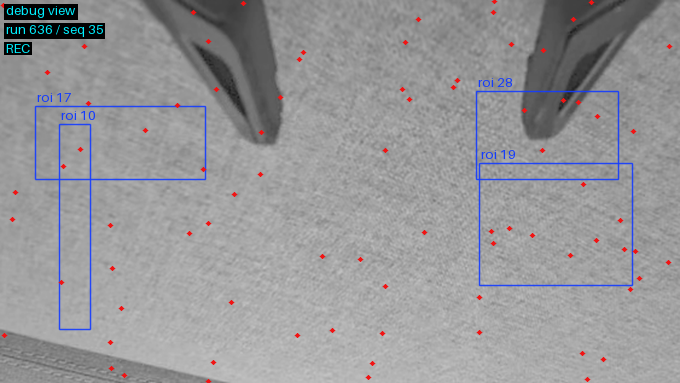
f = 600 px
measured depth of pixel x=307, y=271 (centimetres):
17.8
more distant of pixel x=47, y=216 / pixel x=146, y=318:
pixel x=146, y=318
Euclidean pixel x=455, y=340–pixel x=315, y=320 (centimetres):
4.9
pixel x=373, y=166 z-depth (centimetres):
13.8
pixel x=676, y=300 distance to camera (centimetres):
17.3
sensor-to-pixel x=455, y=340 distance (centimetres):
20.7
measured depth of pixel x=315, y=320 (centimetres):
20.7
